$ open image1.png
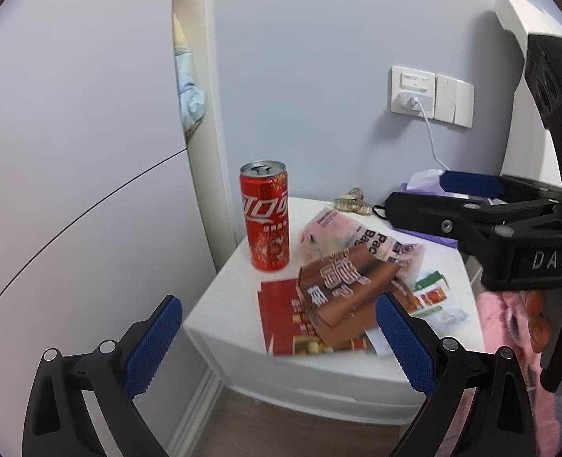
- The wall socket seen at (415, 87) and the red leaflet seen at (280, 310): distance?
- 42.4 centimeters.
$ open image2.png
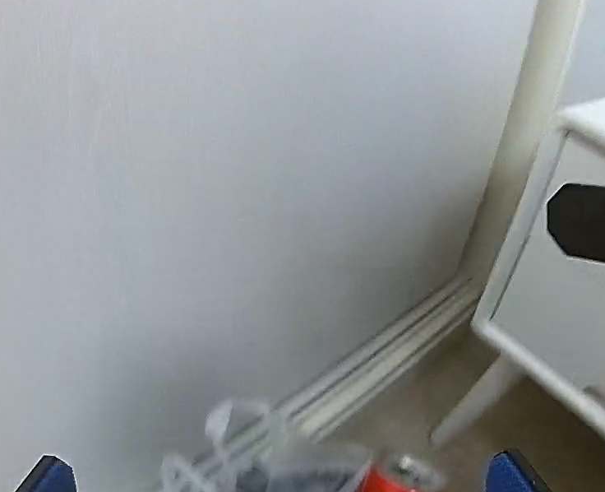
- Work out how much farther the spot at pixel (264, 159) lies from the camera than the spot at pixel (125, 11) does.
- 14.2 centimeters.
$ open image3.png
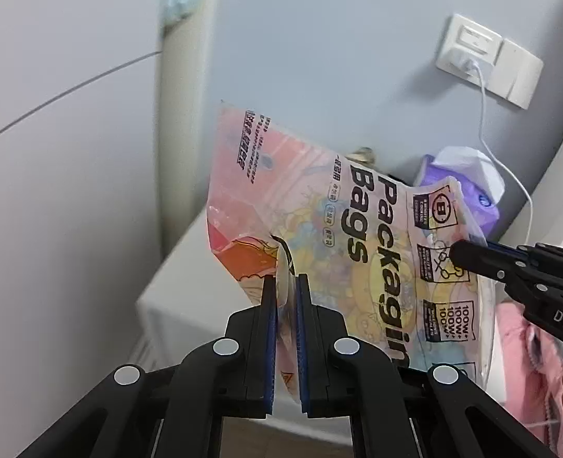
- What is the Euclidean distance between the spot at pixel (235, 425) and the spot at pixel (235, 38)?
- 78.3 centimeters.
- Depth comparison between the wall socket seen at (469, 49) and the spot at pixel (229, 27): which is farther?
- The spot at pixel (229, 27).
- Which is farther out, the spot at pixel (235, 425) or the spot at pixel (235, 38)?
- The spot at pixel (235, 425).
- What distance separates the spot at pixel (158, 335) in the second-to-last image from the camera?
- 40.5 centimeters.
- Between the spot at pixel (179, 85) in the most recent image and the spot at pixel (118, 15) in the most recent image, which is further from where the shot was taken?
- The spot at pixel (179, 85) in the most recent image.
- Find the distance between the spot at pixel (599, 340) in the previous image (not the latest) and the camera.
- 44.8 centimeters.
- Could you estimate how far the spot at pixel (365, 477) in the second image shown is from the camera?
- 31.7 centimeters.
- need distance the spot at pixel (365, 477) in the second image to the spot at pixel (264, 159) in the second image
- 24.6 centimeters.
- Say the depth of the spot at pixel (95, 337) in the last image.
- 43.7 centimeters.
